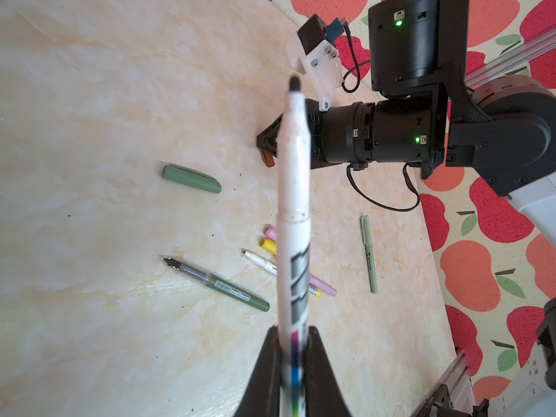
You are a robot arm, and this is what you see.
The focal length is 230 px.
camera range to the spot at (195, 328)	22.2 cm
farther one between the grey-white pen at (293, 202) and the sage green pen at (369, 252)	The sage green pen
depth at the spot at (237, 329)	24.7 cm
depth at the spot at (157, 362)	19.9 cm
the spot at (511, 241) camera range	59.8 cm
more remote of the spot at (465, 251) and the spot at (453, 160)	The spot at (465, 251)
